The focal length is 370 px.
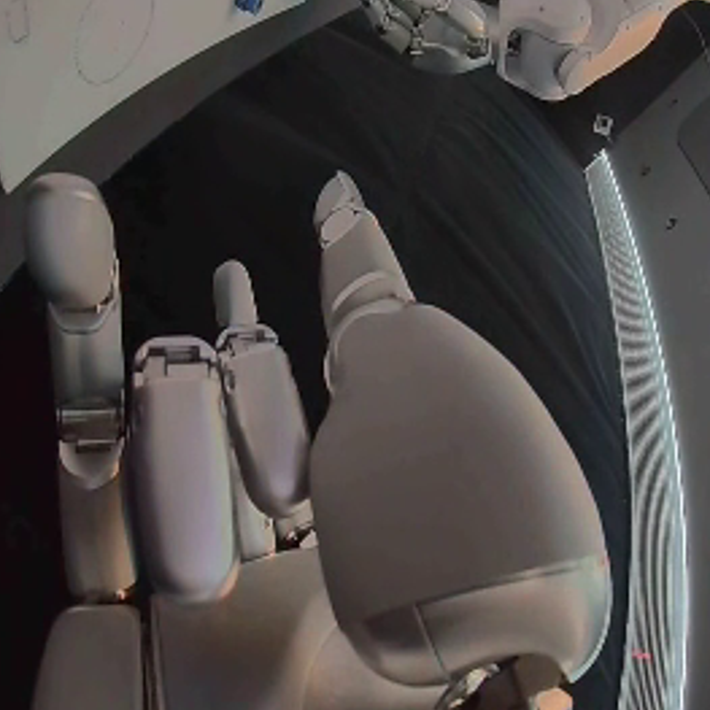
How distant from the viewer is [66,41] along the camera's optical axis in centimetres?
12.8

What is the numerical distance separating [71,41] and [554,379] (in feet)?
4.27

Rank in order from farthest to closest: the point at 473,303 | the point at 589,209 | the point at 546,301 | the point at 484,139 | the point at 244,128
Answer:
the point at 589,209 > the point at 484,139 > the point at 546,301 > the point at 473,303 > the point at 244,128

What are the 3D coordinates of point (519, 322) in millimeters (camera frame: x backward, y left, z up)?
(-1122, -539, 81)

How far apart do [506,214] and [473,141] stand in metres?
0.36

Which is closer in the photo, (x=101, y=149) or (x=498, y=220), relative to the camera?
(x=101, y=149)

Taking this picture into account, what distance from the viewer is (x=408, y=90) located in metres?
1.41

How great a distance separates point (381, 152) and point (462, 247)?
0.35 metres

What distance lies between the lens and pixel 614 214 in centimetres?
218.5

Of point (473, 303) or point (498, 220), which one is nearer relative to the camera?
point (473, 303)

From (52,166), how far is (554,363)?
133.0 centimetres

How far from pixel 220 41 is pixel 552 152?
2788 millimetres

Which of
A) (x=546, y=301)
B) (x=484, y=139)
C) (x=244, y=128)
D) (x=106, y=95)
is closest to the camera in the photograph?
(x=106, y=95)

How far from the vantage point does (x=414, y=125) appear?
4.195 feet

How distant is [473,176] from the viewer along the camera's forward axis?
53.75 inches

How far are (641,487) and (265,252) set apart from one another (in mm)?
1439

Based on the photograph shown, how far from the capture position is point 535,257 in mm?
1392

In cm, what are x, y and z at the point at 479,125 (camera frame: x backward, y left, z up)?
(-166.8, -64.9, 93.8)

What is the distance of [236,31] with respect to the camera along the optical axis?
0.29 meters

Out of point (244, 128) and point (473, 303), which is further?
point (473, 303)

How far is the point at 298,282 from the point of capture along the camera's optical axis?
28.87 inches

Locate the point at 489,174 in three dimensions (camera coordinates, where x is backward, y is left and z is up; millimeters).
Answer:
(-1474, -605, 636)

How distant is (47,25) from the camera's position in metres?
0.11
